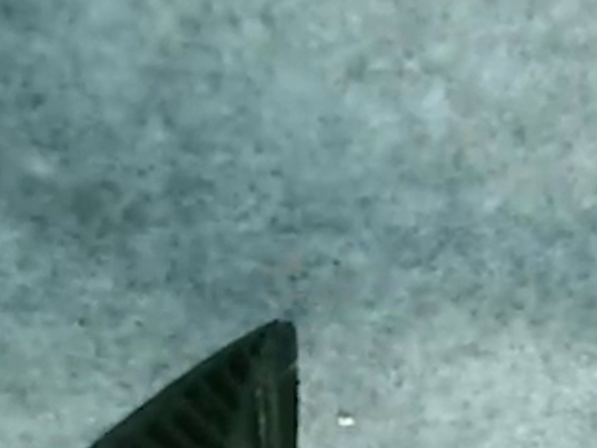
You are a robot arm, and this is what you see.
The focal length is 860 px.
**the point at 565,378 vs the point at 401,27, which is further away
Answer in a sentence.**
The point at 565,378 is farther.

**Give me the depth of the point at 2,180. Roughly is fine. Tell me briefly.**
Roughly 0.12 m.

**Is it the point at 494,16 or the point at 397,351 that's farther from the camera? Answer in a sentence.**
The point at 397,351 lies farther out.

**From the camera, how far is the point at 489,21? Roughly is fine. Answer in a sentence.**
Its depth is about 0.10 m.

**What's the camera depth reading for the point at 262,426? Roughly is fine. Answer in a sentence.**
I'd estimate 0.11 m.

